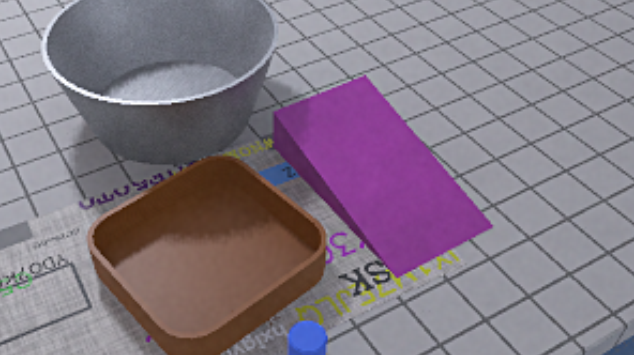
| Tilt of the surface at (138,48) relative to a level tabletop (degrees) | 73° |
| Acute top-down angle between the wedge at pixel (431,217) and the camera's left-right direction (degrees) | 55° |
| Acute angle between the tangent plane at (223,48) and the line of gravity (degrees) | 18° |
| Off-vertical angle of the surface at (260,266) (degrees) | 90° |
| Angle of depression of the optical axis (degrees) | 44° |
